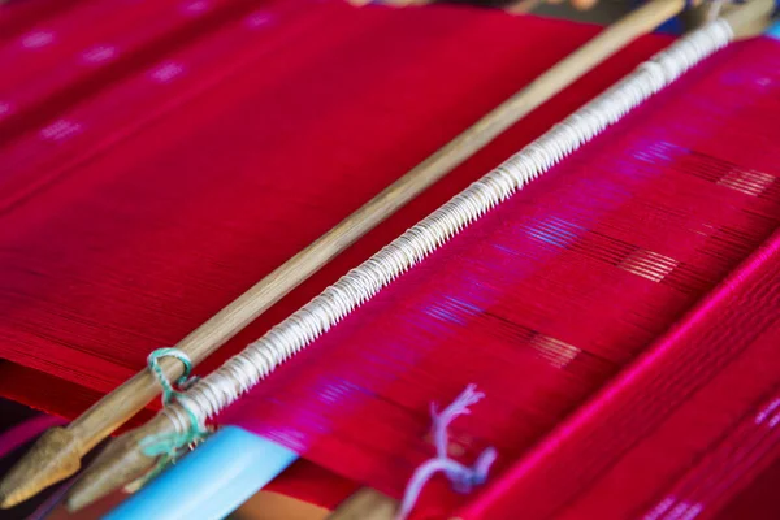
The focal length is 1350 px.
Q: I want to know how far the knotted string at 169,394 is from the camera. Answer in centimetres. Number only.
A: 76.4
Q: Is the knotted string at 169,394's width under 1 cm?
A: no
